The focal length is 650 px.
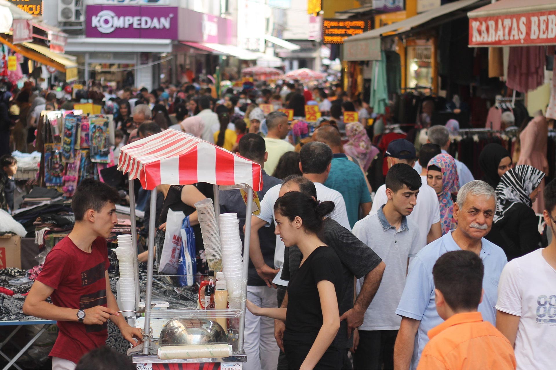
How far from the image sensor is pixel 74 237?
149 inches

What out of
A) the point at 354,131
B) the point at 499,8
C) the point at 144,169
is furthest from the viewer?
the point at 354,131

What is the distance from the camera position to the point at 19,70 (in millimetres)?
15078

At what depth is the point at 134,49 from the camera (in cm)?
3050

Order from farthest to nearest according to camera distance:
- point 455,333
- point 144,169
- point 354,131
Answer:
point 354,131, point 144,169, point 455,333

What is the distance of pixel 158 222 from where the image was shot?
20.5 ft

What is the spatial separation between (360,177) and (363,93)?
10462 mm

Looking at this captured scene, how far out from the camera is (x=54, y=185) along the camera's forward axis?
922 cm

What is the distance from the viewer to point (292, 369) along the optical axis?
3.72 metres

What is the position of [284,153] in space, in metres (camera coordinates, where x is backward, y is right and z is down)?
(-6.68, 0.07, -0.33)

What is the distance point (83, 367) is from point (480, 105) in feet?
39.7

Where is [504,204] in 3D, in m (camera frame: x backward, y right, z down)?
(-5.44, 1.89, 0.16)

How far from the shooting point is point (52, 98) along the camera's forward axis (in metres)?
15.8

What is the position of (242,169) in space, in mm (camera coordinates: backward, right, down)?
(-3504, -190, -82)

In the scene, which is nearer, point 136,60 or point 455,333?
point 455,333

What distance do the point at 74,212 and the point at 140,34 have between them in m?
28.4

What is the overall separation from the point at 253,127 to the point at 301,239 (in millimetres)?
7875

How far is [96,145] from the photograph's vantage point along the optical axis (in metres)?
9.13

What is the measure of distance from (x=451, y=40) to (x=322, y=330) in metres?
10.0

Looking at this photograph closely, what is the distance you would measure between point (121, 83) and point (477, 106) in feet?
73.7

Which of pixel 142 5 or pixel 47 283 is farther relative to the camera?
pixel 142 5

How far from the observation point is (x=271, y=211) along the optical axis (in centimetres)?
502
